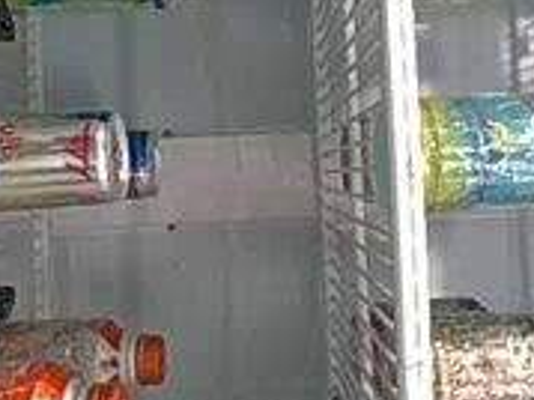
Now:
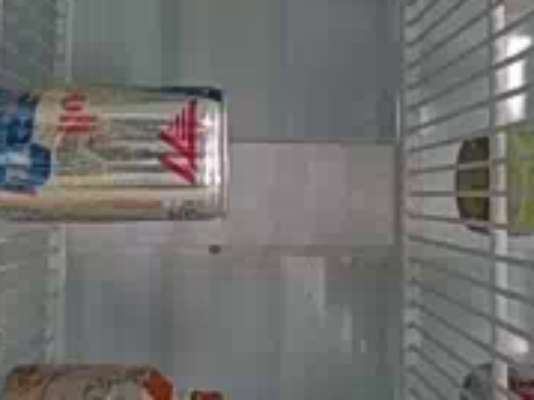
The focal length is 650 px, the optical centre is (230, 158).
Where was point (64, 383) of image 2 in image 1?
[38, 332]
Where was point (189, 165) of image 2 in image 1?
[86, 167]
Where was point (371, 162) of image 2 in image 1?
[293, 148]
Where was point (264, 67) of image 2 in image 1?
[201, 73]
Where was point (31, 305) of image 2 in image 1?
[22, 279]
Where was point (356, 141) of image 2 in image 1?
[281, 131]
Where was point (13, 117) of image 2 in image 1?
out of view
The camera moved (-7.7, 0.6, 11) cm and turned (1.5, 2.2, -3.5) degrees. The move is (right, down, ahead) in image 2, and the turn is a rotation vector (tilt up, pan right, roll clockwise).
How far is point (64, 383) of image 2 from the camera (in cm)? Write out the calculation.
Same point in image 1: (38, 332)
Lens distortion: small
Without the rotation = (38, 332) rotated by (-1.5, -2.2, 3.5) degrees = (-2, 340)
Disparity in x = -2 - 64 = -66 px
Pixels from centre = -2 - 230 = -232 px
Depth = (focal length × move right - pixels from centre × move ahead) / disparity = (650 × (-7.7) - (-232) × 11) / (-66) = (-5005 - (-2552)) / (-66) = -2453 / (-66) = 37.2 cm
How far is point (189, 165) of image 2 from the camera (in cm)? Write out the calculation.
Same point in image 1: (86, 167)
Lens distortion: small
Without the rotation = (86, 167) rotated by (-1.5, -2.2, 3.5) degrees = (59, 175)
Disparity in x = 59 - 189 = -130 px
Pixels from centre = 59 - 230 = -171 px
Depth = (focal length × move right - pixels from centre × move ahead) / disparity = (650 × (-7.7) - (-171) × 11) / (-130) = (-5005 - (-1881)) / (-130) = -3124 / (-130) = 24.0 cm
